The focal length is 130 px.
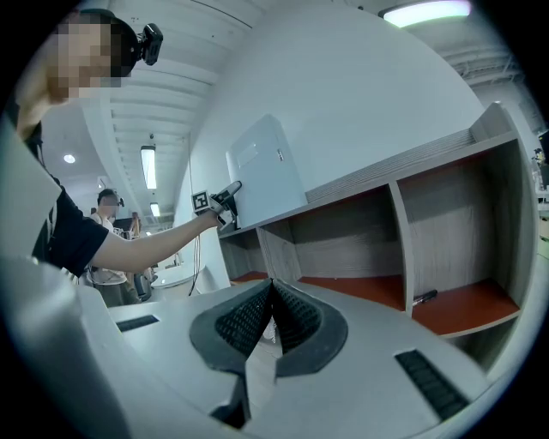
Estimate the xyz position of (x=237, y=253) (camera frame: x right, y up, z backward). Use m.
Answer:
(-0.181, -0.172, -0.600)

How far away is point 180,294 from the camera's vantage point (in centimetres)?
77.6

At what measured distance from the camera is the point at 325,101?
0.292 metres

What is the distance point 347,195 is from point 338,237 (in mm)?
175

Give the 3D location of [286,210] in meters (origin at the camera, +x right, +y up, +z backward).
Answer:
(0.032, 0.019, -0.337)

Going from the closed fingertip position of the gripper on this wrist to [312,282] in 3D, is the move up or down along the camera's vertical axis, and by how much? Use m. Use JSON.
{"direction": "down", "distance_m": 0.141}

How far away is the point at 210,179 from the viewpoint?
0.940 metres

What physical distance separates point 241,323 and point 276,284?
0.134 ft

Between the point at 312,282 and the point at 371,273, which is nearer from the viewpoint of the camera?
the point at 371,273

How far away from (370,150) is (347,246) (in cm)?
24.6

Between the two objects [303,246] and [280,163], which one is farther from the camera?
[303,246]

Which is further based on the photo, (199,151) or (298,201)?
(199,151)

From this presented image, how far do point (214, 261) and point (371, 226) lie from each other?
1168mm

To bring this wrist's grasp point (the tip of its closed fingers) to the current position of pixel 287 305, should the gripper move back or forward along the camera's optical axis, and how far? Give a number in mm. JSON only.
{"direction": "back", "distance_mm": 21}

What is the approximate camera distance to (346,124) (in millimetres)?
270

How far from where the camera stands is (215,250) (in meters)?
1.011

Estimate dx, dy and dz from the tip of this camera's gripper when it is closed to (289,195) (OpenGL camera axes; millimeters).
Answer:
(46, 112, -224)

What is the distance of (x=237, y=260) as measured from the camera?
0.591 metres

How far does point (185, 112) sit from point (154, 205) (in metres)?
2.664

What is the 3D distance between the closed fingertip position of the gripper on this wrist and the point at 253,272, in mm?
544

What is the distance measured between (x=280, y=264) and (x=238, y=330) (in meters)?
0.317

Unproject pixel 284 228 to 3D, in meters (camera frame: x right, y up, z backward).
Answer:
(0.032, -0.035, -0.416)

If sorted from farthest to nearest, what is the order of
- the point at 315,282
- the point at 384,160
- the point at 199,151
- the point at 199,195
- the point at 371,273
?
the point at 199,151, the point at 199,195, the point at 315,282, the point at 371,273, the point at 384,160

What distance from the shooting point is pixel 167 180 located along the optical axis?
7.763ft

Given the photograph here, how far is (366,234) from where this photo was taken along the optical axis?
0.903 ft

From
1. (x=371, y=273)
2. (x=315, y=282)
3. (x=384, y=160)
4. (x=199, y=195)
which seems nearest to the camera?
(x=384, y=160)

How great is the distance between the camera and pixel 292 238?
0.432 meters
